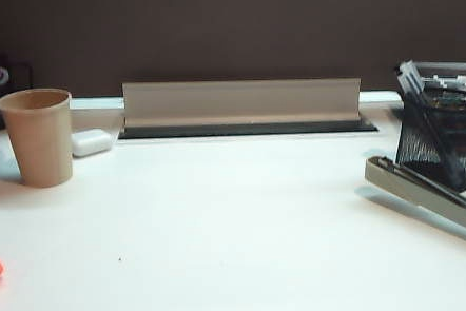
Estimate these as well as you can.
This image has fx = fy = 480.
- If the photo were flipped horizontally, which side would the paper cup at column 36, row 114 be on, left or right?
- right
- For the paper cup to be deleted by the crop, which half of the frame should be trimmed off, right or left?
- left
